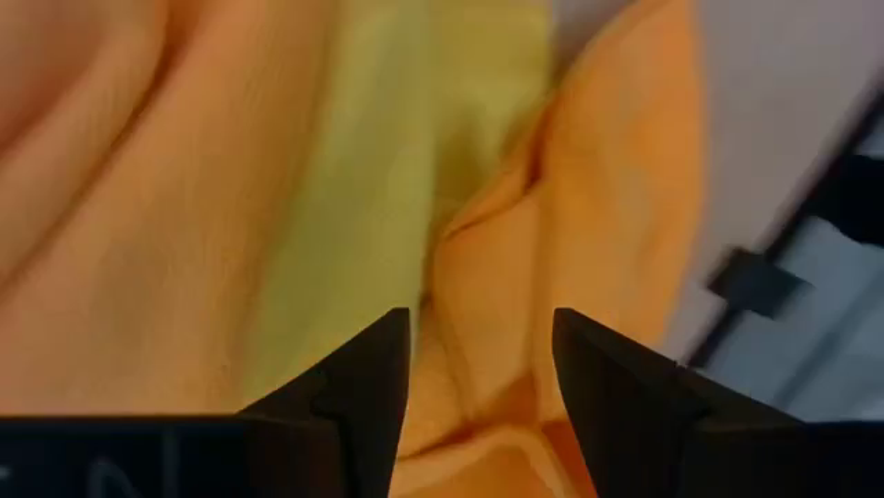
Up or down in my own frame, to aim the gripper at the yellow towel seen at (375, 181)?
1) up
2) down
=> 1
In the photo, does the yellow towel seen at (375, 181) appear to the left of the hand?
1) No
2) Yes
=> 2
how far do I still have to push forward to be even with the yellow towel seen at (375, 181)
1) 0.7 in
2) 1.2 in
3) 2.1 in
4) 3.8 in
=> 2
